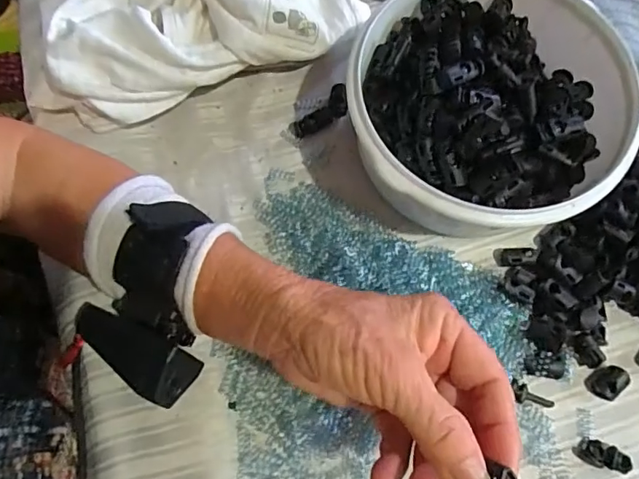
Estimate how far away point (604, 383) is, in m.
0.292
